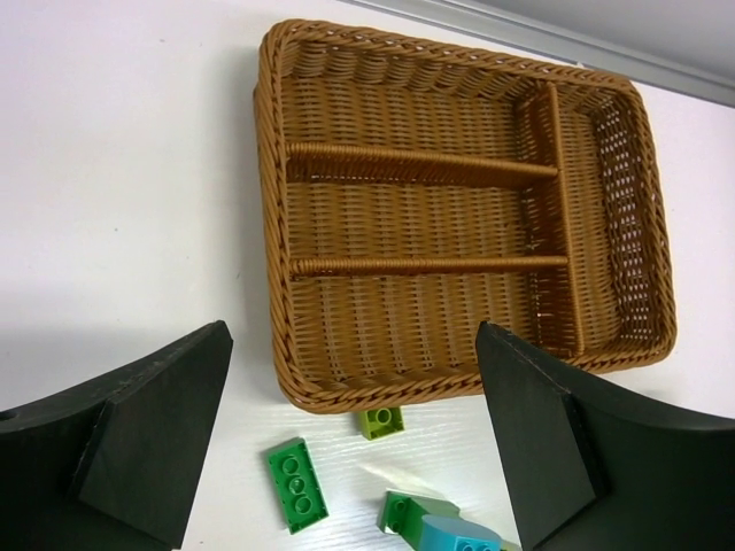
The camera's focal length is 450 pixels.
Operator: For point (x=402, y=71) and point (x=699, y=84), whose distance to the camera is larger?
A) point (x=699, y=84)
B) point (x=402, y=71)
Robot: A) point (x=699, y=84)
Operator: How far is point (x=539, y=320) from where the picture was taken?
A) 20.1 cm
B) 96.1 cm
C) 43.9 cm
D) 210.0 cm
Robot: C) 43.9 cm
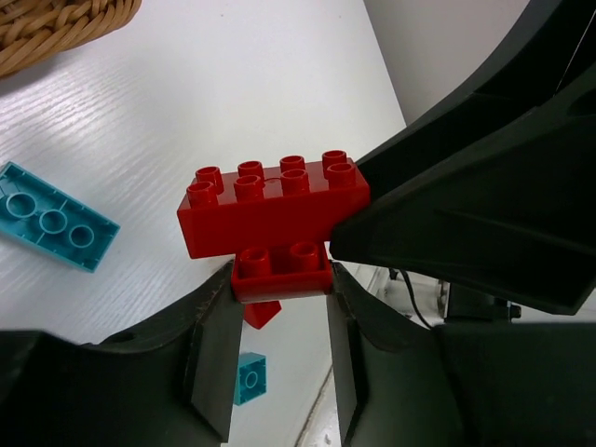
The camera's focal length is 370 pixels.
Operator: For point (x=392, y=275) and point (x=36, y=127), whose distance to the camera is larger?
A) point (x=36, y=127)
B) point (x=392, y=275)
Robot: B) point (x=392, y=275)
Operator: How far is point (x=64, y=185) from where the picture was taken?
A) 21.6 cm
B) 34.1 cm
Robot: A) 21.6 cm
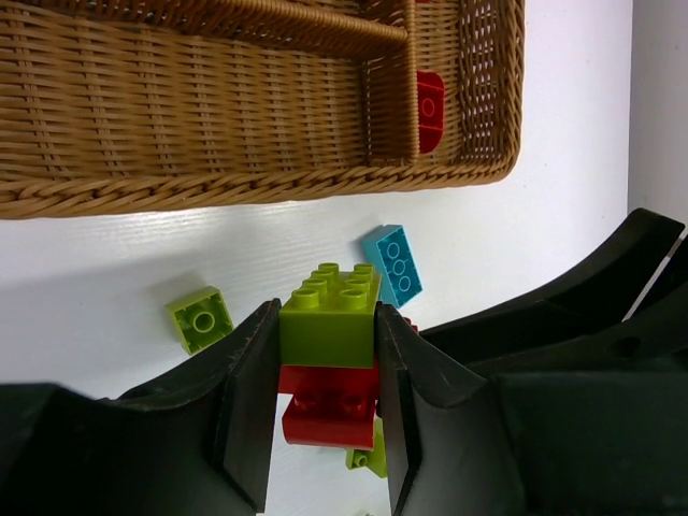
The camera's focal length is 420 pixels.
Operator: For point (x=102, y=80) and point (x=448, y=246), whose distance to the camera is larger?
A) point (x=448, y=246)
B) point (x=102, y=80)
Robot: A) point (x=448, y=246)
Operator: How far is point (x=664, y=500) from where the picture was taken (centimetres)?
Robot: 2.8 cm
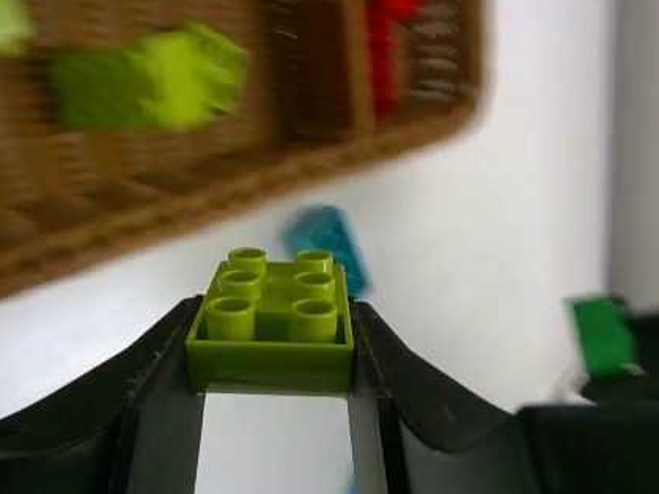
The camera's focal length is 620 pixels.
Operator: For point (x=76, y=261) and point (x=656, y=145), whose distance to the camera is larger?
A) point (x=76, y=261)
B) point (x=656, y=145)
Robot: B) point (x=656, y=145)
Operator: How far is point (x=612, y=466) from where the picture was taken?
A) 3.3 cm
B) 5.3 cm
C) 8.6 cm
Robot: A) 3.3 cm
